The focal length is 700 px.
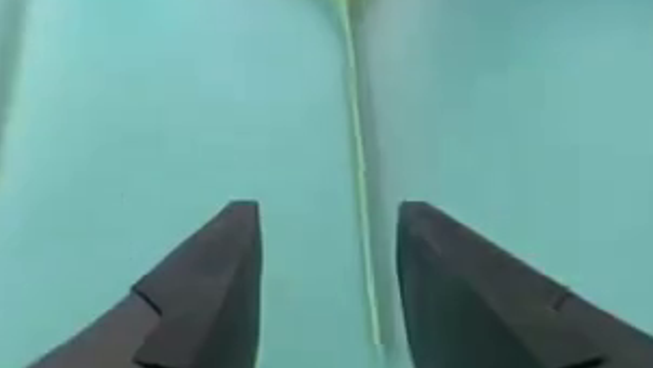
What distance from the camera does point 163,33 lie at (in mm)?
322

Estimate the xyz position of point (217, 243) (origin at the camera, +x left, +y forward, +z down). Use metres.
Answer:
(0.014, 0.087, 0.007)

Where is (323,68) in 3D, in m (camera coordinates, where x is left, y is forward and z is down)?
(0.002, 0.321, -0.054)

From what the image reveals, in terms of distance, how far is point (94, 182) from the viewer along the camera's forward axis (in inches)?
10.07

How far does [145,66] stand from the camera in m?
0.30

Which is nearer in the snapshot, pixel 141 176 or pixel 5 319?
pixel 5 319

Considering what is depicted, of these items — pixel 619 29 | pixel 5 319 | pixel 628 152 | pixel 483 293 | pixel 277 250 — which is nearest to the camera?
pixel 483 293

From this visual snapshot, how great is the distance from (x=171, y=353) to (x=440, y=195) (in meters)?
0.22

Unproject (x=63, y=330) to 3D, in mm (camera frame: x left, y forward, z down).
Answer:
(81, 215, 45)

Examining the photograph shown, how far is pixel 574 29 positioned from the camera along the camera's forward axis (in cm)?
36.8

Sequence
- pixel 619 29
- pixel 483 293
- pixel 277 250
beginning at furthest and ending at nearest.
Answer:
1. pixel 619 29
2. pixel 277 250
3. pixel 483 293

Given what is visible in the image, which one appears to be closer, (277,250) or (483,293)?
(483,293)

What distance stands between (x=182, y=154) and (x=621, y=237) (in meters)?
0.17

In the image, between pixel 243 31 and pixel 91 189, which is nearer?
pixel 91 189

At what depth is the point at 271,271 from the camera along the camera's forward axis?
0.24m

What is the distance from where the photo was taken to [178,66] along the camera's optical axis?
307 millimetres

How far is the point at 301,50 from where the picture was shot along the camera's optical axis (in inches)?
12.85

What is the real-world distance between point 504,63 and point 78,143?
0.657 ft

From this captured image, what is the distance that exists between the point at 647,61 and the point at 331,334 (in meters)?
0.23

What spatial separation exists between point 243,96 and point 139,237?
0.278ft

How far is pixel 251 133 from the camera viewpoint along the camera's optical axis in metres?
0.29

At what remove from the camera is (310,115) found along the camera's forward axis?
11.71 inches
